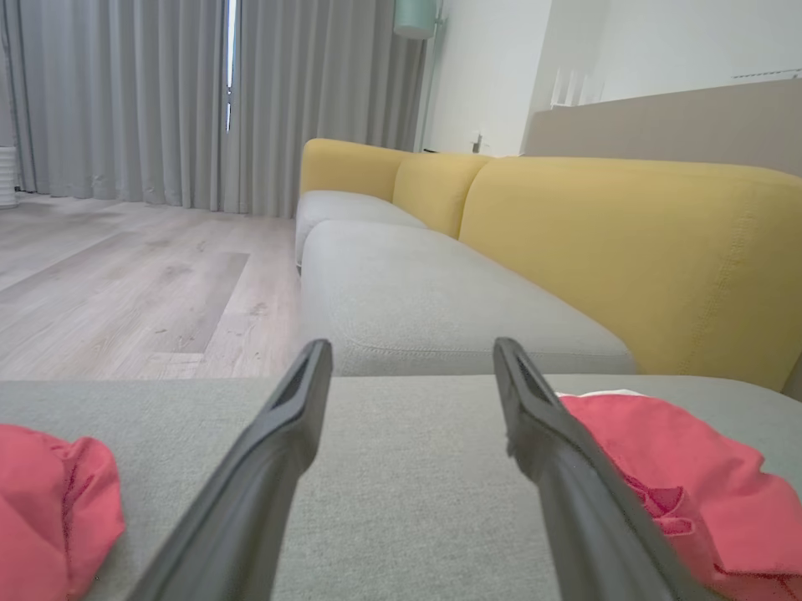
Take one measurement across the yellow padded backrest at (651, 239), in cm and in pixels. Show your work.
True size ~ 40.8 cm
Opposite edges: (636, 361), (662, 162)
Size in the image = sqrt((662 - 636)**2 + (361 - 162)**2) = 201 px
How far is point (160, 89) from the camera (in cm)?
292.4
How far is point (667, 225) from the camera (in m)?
0.75
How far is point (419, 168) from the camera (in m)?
2.21
